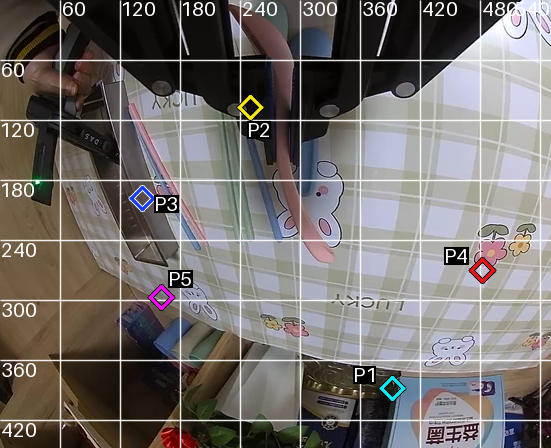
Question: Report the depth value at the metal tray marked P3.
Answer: around 30.0 cm

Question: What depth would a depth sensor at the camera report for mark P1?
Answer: around 40.4 cm

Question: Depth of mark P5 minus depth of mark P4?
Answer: around 32.8 cm

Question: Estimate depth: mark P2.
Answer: around 7.5 cm

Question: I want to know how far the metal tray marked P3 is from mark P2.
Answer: around 28.4 cm

